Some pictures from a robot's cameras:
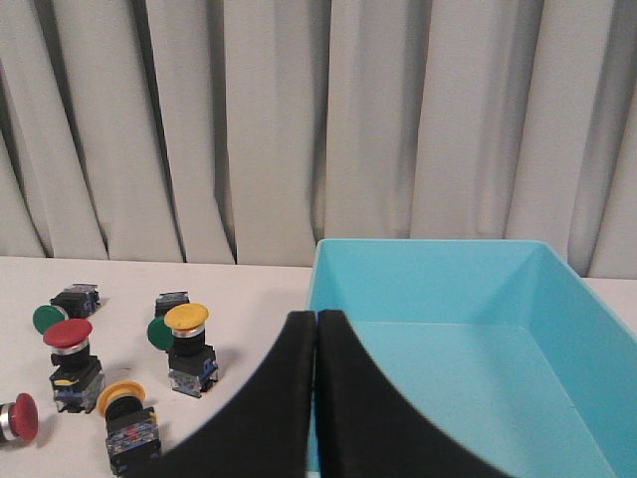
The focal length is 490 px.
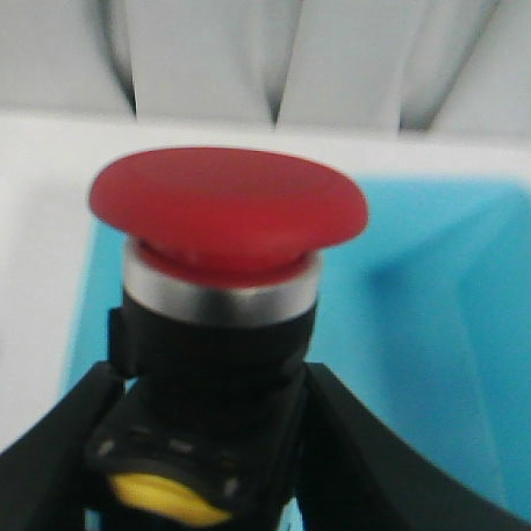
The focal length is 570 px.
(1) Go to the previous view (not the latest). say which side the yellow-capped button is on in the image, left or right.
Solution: left
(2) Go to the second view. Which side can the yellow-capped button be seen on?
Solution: left
